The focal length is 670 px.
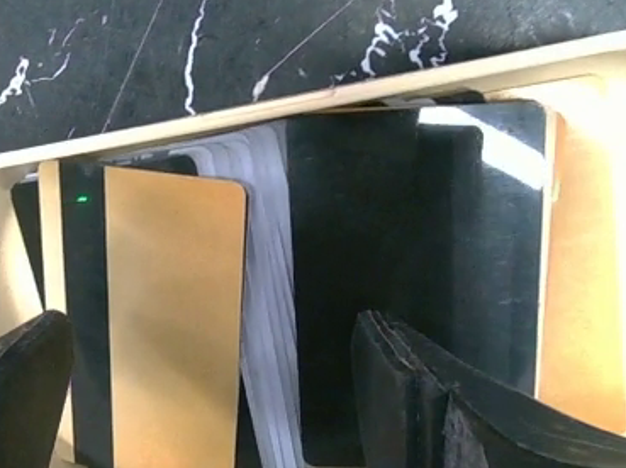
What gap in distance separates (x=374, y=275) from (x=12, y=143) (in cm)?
10.6

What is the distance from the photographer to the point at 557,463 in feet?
0.207

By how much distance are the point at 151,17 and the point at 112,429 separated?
0.343 ft

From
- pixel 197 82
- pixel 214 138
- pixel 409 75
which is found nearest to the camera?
pixel 409 75

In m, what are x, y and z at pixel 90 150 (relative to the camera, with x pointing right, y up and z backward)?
(-0.044, 0.017, -0.130)

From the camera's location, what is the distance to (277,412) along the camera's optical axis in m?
0.160

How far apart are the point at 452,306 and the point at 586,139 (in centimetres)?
4.6

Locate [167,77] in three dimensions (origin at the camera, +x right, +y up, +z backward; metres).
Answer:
(-0.037, 0.040, -0.167)

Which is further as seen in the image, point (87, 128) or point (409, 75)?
point (87, 128)

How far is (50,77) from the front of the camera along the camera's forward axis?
0.172 m

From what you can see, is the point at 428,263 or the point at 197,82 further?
the point at 197,82

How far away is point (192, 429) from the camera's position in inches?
6.38

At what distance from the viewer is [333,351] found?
0.507 ft

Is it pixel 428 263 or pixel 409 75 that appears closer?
pixel 409 75

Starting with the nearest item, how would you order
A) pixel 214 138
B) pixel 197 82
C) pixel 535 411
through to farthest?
pixel 535 411 < pixel 214 138 < pixel 197 82

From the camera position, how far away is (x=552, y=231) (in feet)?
0.504

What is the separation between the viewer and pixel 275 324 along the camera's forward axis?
0.155 metres

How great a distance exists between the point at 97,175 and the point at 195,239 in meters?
0.027

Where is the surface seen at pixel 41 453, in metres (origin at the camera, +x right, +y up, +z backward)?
(-0.050, -0.041, -0.118)

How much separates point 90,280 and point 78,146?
3.9cm

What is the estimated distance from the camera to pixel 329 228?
14.7cm

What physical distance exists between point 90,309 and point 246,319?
38 mm

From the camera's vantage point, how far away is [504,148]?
0.138m
